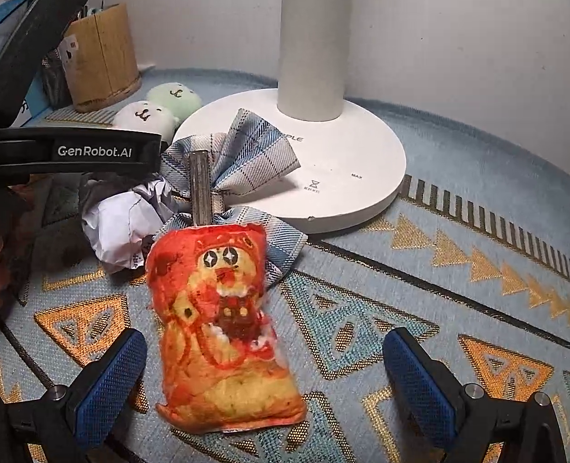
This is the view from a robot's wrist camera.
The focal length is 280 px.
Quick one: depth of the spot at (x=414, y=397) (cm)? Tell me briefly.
In camera coordinates, the spot at (x=414, y=397) has a depth of 7 cm.

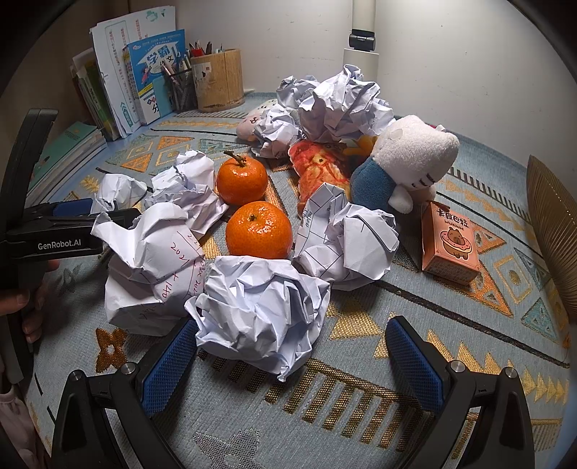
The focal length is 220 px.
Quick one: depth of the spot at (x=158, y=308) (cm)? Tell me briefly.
In camera coordinates, the spot at (x=158, y=308) has a depth of 9 cm.

